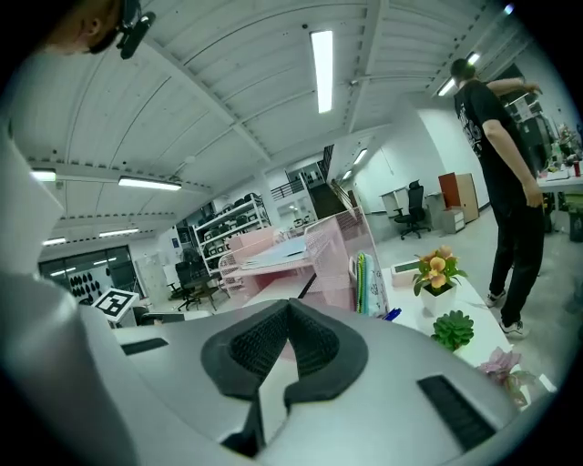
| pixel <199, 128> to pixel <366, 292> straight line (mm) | 2591 |
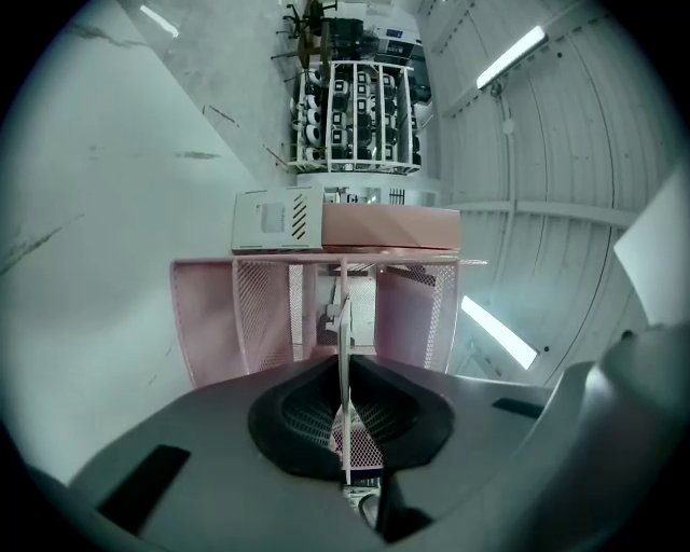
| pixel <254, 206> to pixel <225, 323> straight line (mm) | 159 |
